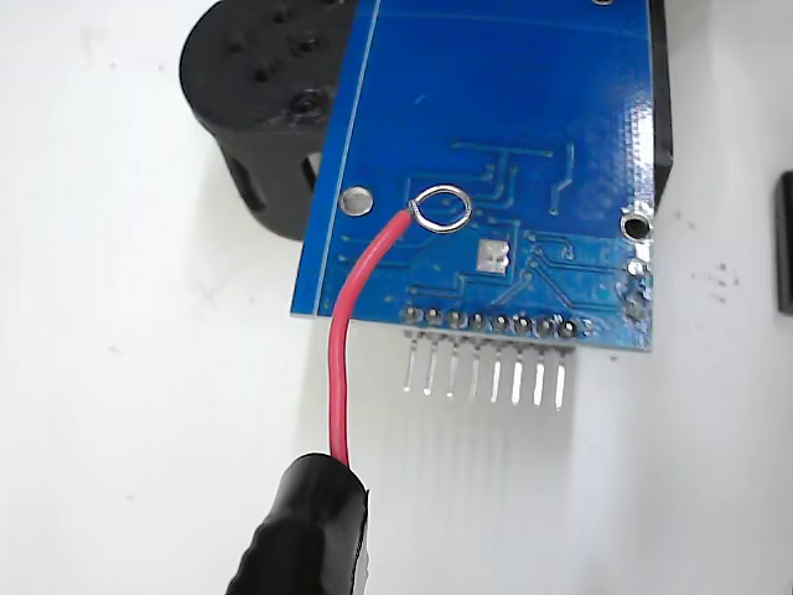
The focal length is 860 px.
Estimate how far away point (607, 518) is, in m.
0.255
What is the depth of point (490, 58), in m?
0.238
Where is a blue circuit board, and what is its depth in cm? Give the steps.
Position in the image: (513, 102)
Edges: (321, 167), (653, 175)
Size in the image = sqrt((653 - 321)^2 + (175 - 167)^2) = 332 px
True size ≈ 8.9 cm
Depth = focal length * true size / size in the image = 860 * 8.9 / 332 = 23.1 cm
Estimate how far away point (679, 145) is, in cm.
30.1
